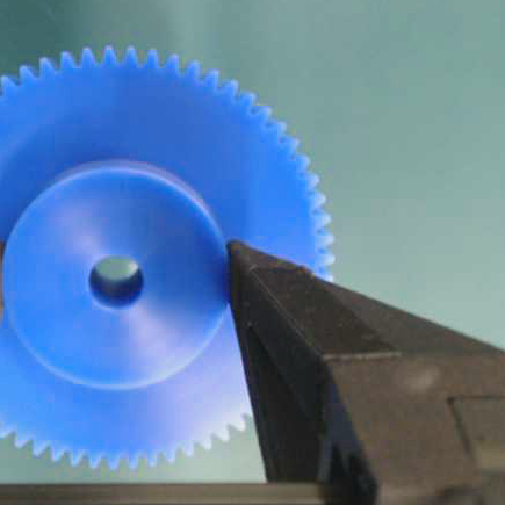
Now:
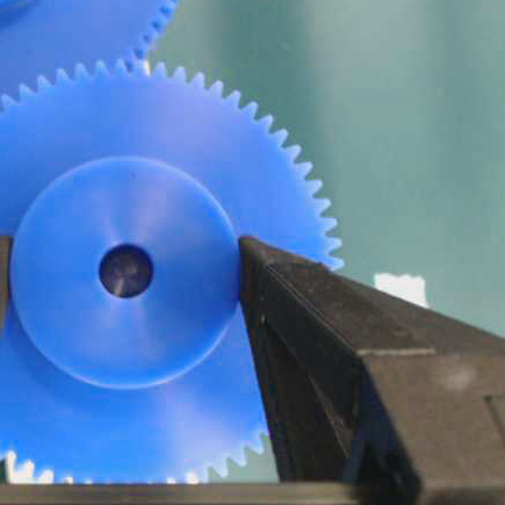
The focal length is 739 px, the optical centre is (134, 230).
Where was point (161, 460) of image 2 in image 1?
out of view
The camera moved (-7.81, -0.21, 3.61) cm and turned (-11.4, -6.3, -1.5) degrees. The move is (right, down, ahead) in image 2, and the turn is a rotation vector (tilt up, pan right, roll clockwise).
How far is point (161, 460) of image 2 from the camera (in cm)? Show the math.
Match in image 1: out of view, so can't triangulate
Depth by eye ~ 15.2 cm
